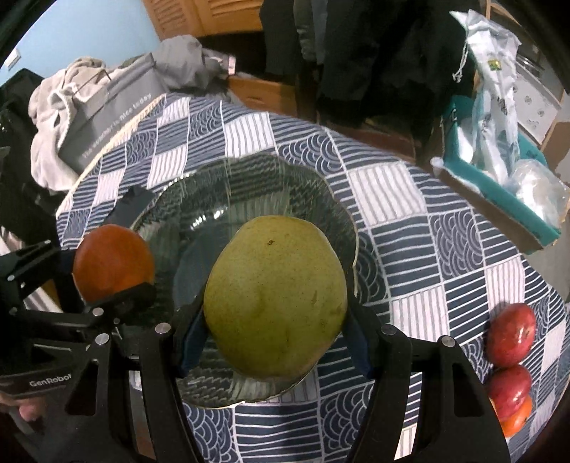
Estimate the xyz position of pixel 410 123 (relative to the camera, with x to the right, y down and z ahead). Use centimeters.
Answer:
(39.2, -31.1, 49.6)

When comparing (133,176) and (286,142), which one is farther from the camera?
(133,176)

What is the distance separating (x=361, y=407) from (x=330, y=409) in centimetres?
3.0

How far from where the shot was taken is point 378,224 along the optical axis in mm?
202

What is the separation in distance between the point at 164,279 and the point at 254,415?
0.179 metres

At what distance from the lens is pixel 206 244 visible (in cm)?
24.8

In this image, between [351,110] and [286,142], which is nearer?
[286,142]

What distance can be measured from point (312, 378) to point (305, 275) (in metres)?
0.123

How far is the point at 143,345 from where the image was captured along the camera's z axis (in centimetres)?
6.2

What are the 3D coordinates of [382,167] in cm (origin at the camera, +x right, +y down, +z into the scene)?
(12.4, -7.2, 22.6)

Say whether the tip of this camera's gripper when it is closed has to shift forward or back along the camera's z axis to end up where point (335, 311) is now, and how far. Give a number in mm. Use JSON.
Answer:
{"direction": "back", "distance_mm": 47}

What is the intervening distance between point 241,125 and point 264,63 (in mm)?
608

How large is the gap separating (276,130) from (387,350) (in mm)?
294

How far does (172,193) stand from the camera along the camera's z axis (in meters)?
0.274

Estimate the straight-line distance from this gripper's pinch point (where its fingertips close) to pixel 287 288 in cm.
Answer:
5.4

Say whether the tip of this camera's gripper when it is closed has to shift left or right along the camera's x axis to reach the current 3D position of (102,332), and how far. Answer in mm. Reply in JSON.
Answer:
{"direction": "left", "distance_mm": 95}

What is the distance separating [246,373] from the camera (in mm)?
82

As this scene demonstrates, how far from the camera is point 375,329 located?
74mm

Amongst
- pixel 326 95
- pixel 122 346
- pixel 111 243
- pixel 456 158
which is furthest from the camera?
pixel 326 95

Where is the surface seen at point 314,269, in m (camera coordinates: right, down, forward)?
(0.015, 0.015, 0.082)

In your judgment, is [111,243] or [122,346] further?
[111,243]

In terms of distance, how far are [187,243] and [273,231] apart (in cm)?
19.5

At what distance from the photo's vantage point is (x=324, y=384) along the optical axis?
144 mm

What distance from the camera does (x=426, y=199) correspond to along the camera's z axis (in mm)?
201

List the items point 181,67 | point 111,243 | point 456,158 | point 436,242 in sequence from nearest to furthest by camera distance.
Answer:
point 111,243 < point 436,242 < point 456,158 < point 181,67

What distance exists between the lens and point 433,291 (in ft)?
0.558

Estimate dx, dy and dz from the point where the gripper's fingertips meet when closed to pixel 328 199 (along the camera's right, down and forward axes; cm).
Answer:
(4.4, -6.3, 5.5)
